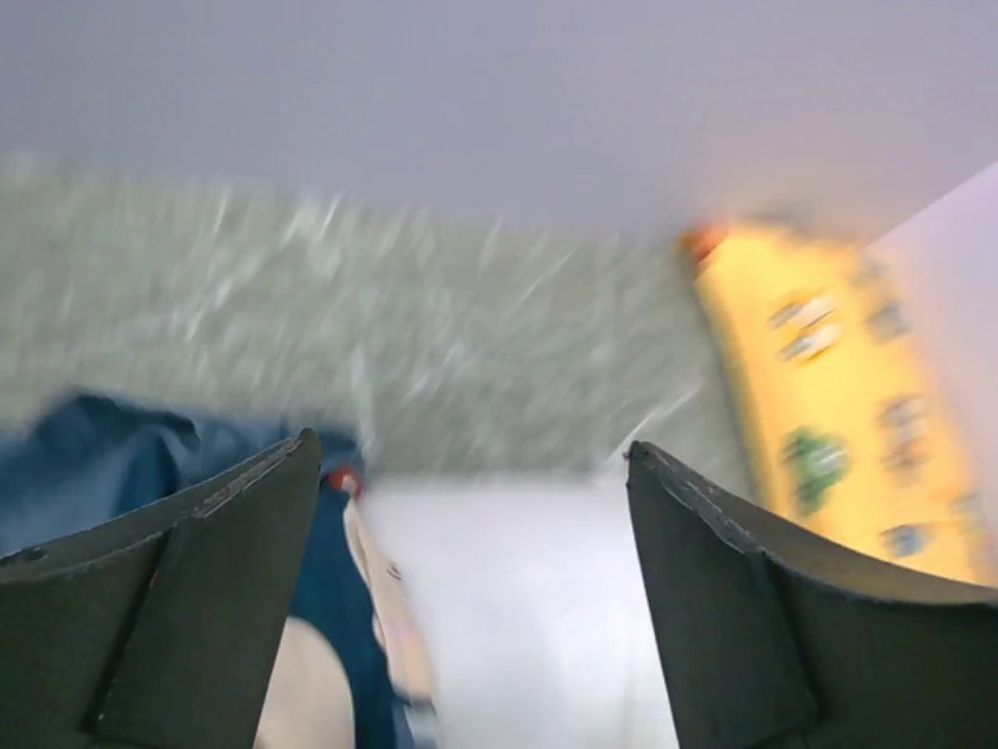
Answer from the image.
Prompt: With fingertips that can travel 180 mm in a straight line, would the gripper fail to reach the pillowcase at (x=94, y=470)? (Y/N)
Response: Y

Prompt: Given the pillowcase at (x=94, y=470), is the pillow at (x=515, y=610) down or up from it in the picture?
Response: down

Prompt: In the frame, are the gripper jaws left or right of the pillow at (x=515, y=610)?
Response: left

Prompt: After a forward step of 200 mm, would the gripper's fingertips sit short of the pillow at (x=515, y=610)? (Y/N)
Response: N

